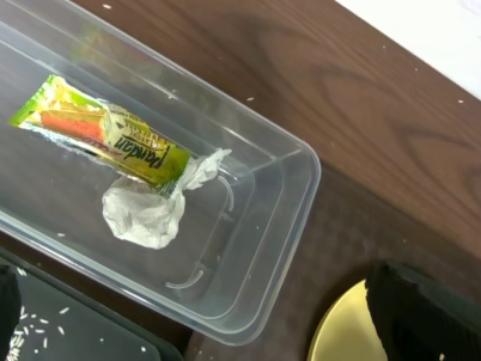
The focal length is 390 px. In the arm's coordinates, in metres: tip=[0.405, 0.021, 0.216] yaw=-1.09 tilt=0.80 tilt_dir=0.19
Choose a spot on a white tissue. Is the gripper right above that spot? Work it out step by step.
White tissue: at (144, 215)
Going straight down, the gripper lands at: (108, 272)
Error right in the image ~ 0.021 m
Error up in the image ~ 0.041 m
Image right, in the arm's axes = (cos(yaw), sin(yaw)) = (cos(-1.09), sin(-1.09)) = (0.462, -0.887)
Image up, in the arm's axes = (-sin(yaw), cos(yaw)) = (0.887, 0.462)
Move = error right * image right + error up * image up = 0.021 * (0.462, -0.887) + 0.041 * (0.887, 0.462) = (0.046, 0.000) m
Target = tip + move = (0.405, 0.021) + (0.046, 0.000) = (0.451, 0.021) m
Length of the move = sqrt(0.046**2 + 0.000**2) = 0.046 m
Lined up (within 0.02 m)? 0.046 >= 0.02, so no
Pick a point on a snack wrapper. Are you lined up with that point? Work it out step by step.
Snack wrapper: at (83, 122)
Going straight down, the gripper lands at: (108, 272)
Error right in the image ~ -0.028 m
Error up in the image ~ 0.111 m
Image right, in the arm's axes = (cos(yaw), sin(yaw)) = (cos(-1.09), sin(-1.09)) = (0.462, -0.887)
Image up, in the arm's axes = (-sin(yaw), cos(yaw)) = (0.887, 0.462)
Move = error right * image right + error up * image up = -0.028 * (0.462, -0.887) + 0.111 * (0.887, 0.462) = (0.086, 0.076) m
Target = tip + move = (0.405, 0.021) + (0.086, 0.076) = (0.491, 0.097) m
Length of the move = sqrt(0.086**2 + 0.076**2) = 0.115 m
Lined up (within 0.02 m)? 0.115 >= 0.02, so no
